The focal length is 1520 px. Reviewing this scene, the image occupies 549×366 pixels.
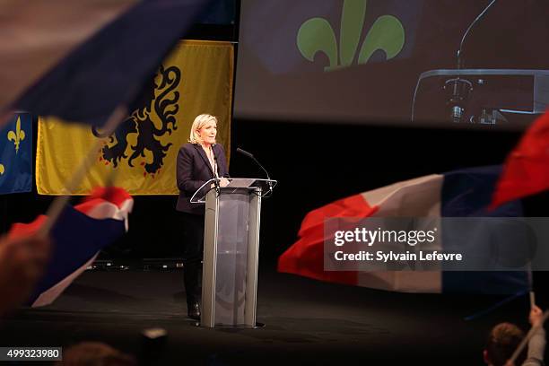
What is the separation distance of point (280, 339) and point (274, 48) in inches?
178

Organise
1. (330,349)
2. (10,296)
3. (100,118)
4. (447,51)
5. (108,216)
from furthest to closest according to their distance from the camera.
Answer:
1. (447,51)
2. (330,349)
3. (108,216)
4. (100,118)
5. (10,296)

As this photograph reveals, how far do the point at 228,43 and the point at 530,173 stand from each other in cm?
1153

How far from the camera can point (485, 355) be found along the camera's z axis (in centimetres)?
529

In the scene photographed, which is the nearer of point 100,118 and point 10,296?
point 10,296

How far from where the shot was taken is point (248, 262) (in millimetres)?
11364

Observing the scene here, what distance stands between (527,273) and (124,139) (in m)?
10.7

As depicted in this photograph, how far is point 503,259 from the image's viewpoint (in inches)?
259

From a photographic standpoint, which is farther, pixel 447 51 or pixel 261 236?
pixel 261 236

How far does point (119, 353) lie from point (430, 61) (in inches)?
430

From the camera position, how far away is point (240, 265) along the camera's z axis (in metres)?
11.4

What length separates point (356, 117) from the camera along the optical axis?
1518 centimetres

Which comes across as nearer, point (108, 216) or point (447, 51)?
point (108, 216)

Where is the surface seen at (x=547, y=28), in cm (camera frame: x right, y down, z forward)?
(254, -144, 1415)

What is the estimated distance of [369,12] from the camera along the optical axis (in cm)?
1449

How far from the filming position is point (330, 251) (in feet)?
22.0

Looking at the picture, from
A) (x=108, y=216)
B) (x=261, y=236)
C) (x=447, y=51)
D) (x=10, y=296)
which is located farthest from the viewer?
(x=261, y=236)

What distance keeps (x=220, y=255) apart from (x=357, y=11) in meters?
4.11

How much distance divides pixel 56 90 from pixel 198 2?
0.50 meters

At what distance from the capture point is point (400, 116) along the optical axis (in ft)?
48.0

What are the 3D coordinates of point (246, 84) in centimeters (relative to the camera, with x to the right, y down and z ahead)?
(-28, -96, 1489)

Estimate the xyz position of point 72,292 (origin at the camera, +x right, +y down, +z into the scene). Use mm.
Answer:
(-1903, 1034, 14314)

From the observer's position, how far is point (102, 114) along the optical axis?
420 centimetres
